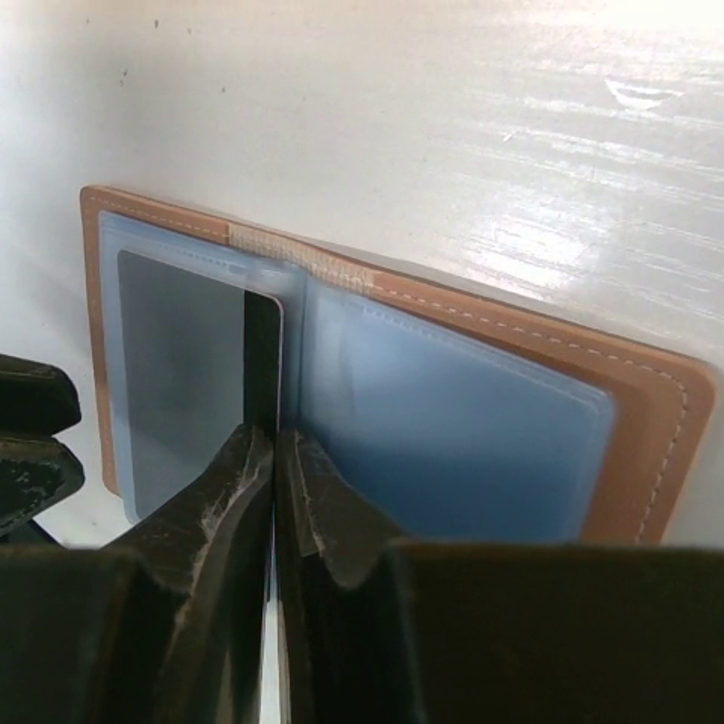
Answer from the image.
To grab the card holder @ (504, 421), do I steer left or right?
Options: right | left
right
